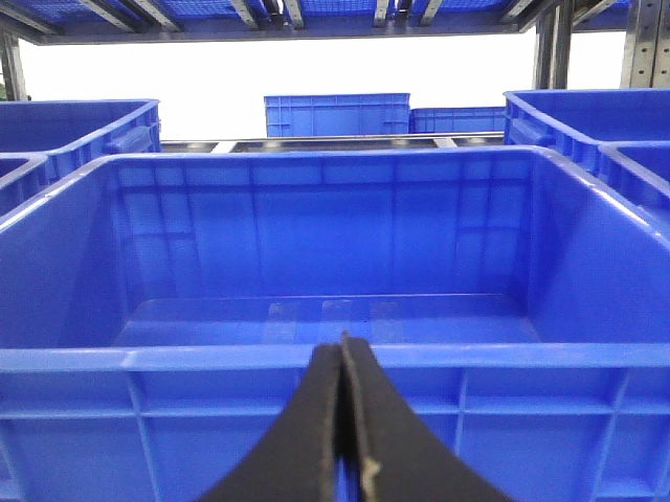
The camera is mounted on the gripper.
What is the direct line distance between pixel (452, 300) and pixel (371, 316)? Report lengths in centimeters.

8.9 centimeters

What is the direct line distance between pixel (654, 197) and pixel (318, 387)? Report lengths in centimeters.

38.7 centimeters

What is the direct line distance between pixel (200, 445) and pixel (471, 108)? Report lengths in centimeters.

166.7 centimeters

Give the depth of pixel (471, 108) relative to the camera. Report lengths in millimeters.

1725 millimeters

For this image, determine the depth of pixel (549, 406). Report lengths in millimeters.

216 millimeters

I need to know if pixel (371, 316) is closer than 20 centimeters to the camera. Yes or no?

no

